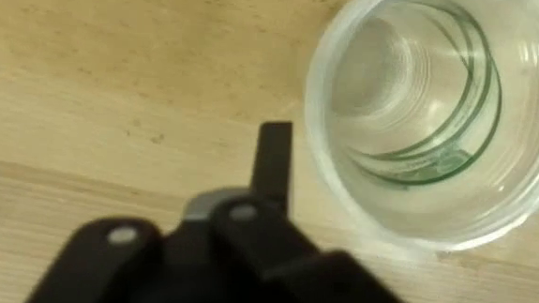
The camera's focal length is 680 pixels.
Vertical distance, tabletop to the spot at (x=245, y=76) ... 0.0 centimeters
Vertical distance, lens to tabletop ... 32.6 centimeters
